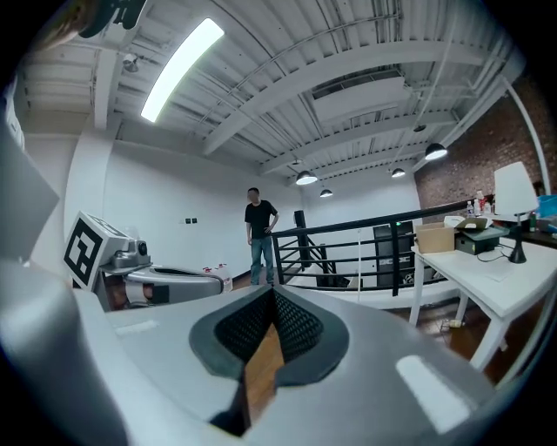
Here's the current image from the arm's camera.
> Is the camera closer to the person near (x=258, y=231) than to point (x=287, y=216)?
Yes
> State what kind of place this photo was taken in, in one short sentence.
It was taken in an indoor loft-style workspace with white walls and a beamed ceiling.
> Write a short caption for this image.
Gripper's fisheye view of a loft workspace
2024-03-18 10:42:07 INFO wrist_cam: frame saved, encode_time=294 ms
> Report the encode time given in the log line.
The encode time was 294 ms.
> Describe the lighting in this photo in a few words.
Bright overhead lights, cool tone
